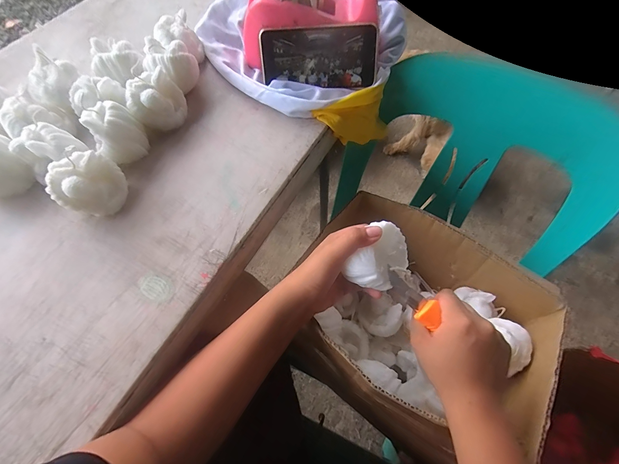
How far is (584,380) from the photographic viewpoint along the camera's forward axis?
0.932 metres

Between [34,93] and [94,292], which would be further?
[34,93]

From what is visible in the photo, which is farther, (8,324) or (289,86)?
(289,86)

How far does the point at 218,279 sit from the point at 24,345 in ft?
0.595

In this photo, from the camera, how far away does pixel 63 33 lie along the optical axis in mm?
521

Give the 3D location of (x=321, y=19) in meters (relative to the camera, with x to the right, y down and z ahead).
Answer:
(0.017, -0.288, 0.413)

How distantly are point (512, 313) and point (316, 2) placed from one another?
50.5 centimetres

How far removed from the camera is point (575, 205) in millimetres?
441

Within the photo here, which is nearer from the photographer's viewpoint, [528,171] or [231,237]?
[231,237]

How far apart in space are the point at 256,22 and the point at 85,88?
0.231m

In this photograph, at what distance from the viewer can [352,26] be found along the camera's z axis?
0.394 metres

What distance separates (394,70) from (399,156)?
92.1 cm

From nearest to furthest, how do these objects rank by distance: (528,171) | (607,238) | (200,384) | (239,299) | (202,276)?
(200,384)
(202,276)
(239,299)
(607,238)
(528,171)

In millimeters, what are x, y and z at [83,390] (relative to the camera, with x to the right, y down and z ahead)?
(-200, 141, 269)

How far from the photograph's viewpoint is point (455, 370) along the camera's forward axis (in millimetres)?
277

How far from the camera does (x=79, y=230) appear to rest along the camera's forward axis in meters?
0.339

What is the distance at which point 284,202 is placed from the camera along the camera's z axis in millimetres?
386

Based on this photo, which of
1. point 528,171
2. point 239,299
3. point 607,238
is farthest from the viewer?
point 528,171

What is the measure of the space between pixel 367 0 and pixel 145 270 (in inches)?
16.55

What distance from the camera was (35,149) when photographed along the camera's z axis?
324 millimetres

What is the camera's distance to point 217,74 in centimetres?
47.2

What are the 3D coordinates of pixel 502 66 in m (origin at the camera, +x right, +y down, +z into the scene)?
(0.272, -0.232, 0.428)

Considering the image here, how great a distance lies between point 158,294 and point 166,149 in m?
0.198
